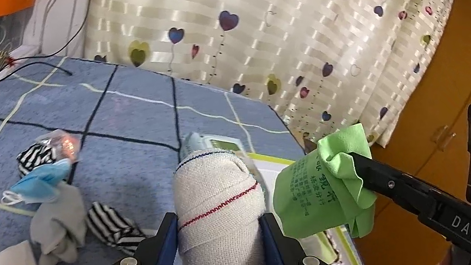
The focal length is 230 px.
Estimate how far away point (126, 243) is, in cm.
21.1
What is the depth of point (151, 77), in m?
0.553
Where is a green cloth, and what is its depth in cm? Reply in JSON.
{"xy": [320, 194], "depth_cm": 15.8}
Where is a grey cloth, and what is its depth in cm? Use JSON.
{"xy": [57, 227], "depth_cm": 16.8}
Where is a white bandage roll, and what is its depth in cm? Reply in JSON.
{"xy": [219, 202], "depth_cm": 10.5}
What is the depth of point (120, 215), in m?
0.234
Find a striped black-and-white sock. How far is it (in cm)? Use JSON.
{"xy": [118, 232], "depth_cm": 21.1}
